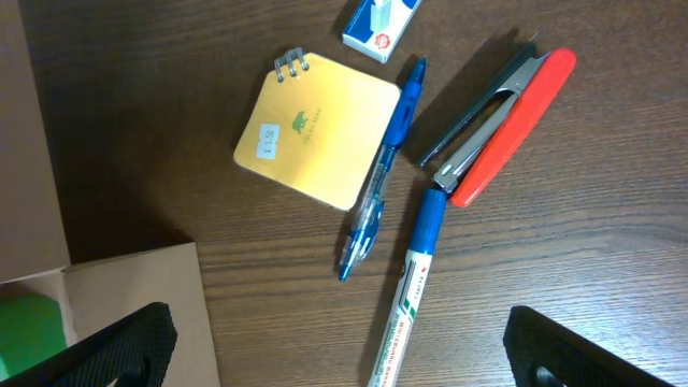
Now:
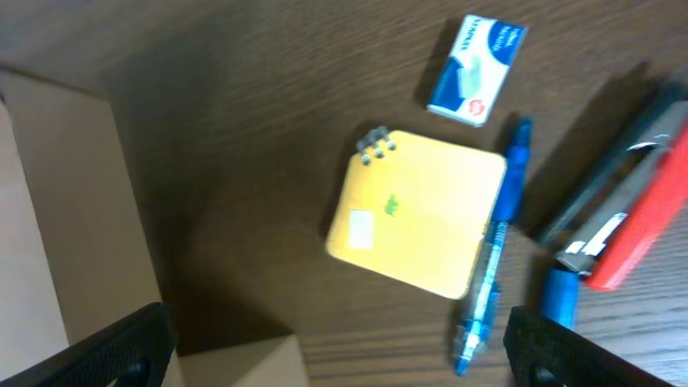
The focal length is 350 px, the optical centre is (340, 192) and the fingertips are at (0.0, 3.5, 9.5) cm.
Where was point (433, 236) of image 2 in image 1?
[332, 153]
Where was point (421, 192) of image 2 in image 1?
[327, 112]
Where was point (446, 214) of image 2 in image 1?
[346, 133]
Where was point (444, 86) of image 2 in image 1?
[358, 18]
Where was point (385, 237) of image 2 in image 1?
[290, 150]
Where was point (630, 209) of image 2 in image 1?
[489, 140]
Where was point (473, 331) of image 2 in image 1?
[359, 240]
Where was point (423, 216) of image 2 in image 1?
[325, 134]
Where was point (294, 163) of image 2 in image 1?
[212, 77]
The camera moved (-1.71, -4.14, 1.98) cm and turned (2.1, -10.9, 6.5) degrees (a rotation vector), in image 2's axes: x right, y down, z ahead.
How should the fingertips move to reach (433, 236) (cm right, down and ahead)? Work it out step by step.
Match in image 1: (332, 153)
Lens distortion: small
Corrected for the turn = (332, 153) rotated by (-2.1, 10.9, -6.5) degrees = (395, 163)
Shift in y = 163 − 236 = -73 px
Pixels from centre = 163 − 192 = -29 px
Depth = (focal length × move down − pixels from centre × move ahead) / shift = (350 × (-4.14) − (-29) × 1.98) / (-73) = (-1449 − (-57.42)) / (-73) = -1391.58 / (-73) = 19.1 cm
Right of the camera = (x − centre x) × depth / focal length = (433 − 340) × 19.1 / 350 = 5.1 cm
Down from the camera = (y − centre y) × depth / focal length = (236 − 192) × 19.1 / 350 = 2.4 cm
Offset = (right, down, depth) − fingertips = (5.1, 2.4, 19.1) − (0.0, 3.5, 9.5) = (5.1, -1.1, 9.6) cm
Between the fingers? no
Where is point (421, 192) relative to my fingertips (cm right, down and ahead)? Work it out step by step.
Match in image 1: (327, 112)
Lens distortion: small
Corrected for the turn = (327, 112) rotated by (-2.1, 10.9, -6.5) degrees = (385, 123)
Shift in y = 123 − 192 = -69 px
Pixels from centre = 123 − 192 = -69 px
Depth = (focal length × move down − pixels from centre × move ahead) / shift = (350 × (-4.14) − (-69) × 1.98) / (-69) = (-1449 − (-136.62)) / (-69) = -1312.38 / (-69) = 19.0 cm
Right of the camera = (x − centre x) × depth / focal length = (421 − 340) × 19.0 / 350 = 4.4 cm
Down from the camera = (y − centre y) × depth / focal length = (192 − 192) × 19.0 / 350 = 0.0 cm
Offset = (right, down, depth) − fingertips = (4.4, 0.0, 19.0) − (0.0, 3.5, 9.5) = (4.4, -3.5, 9.5) cm
Between the fingers? no
